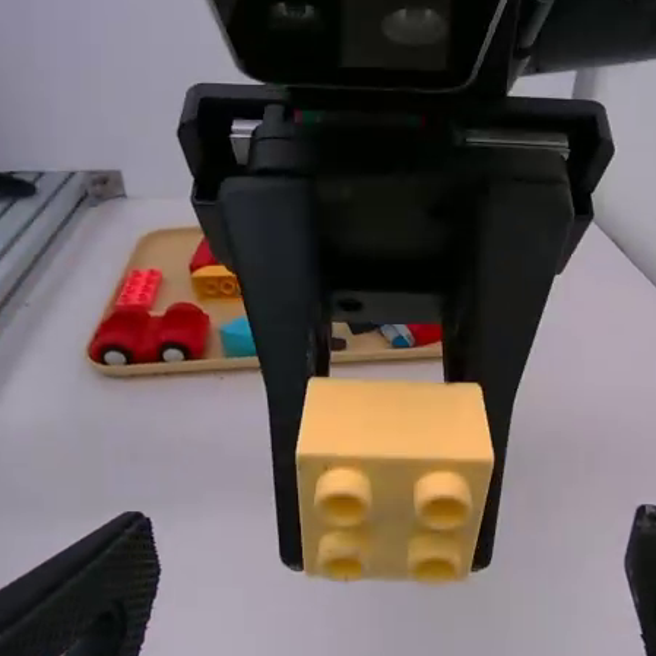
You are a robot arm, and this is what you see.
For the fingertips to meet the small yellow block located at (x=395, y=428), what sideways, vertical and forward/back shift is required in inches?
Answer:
right 0.0 in; up 0.6 in; forward 0.4 in
